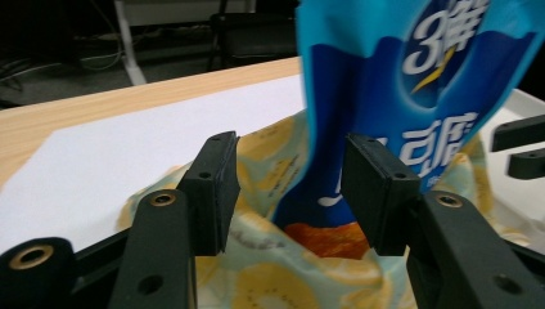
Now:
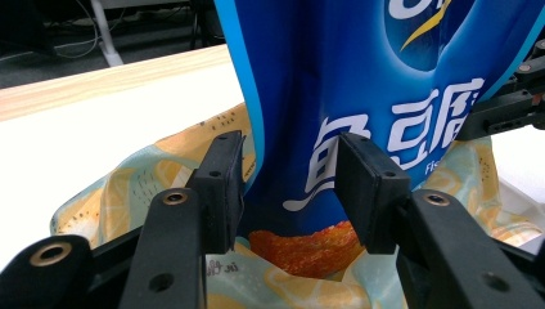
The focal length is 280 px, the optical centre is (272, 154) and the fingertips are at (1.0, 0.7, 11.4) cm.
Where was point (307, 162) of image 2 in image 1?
[339, 169]
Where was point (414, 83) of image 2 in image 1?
[420, 116]
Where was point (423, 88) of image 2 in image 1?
[427, 119]
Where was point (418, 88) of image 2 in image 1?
[423, 119]
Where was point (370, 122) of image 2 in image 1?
[388, 143]
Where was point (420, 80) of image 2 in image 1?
[425, 114]
